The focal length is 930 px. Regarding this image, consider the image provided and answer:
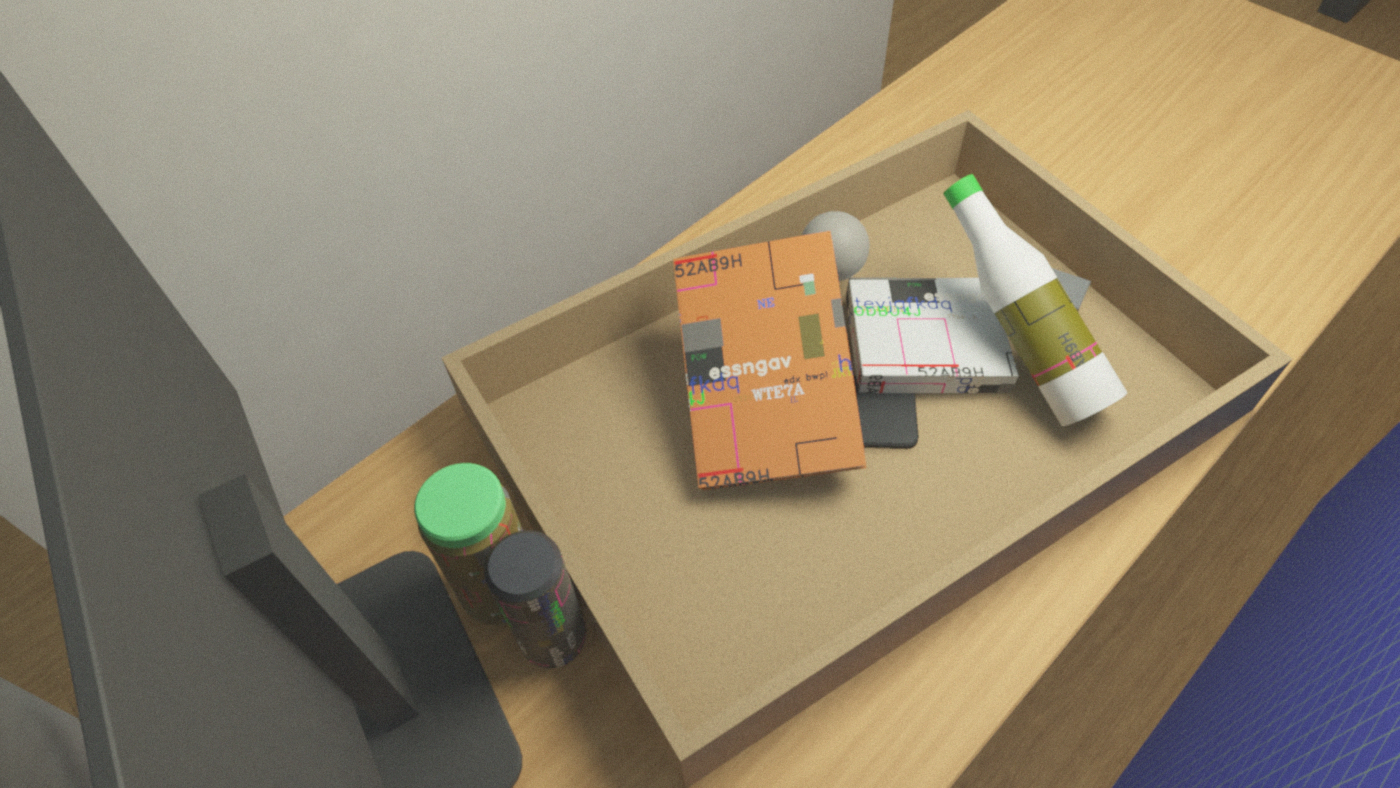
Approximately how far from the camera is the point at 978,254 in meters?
0.822

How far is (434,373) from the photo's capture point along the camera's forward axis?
1344 millimetres

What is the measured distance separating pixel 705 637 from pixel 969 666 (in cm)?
20.3

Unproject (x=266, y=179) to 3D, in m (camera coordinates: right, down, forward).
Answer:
(-0.454, -0.225, 0.977)

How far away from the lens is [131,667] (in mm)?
313

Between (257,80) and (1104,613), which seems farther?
(1104,613)

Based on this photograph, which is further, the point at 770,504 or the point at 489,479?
the point at 770,504

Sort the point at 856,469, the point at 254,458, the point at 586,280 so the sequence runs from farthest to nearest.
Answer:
the point at 586,280, the point at 856,469, the point at 254,458

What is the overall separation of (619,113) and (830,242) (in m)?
0.612

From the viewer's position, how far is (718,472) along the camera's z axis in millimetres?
783

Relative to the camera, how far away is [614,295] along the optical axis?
2.822 ft

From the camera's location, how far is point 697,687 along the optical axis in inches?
27.82

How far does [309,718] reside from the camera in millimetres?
501

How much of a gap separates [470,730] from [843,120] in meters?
0.779

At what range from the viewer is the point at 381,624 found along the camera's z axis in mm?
737

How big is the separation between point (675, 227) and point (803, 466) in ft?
2.874

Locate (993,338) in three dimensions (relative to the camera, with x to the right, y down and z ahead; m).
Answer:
(0.269, -0.051, 0.855)
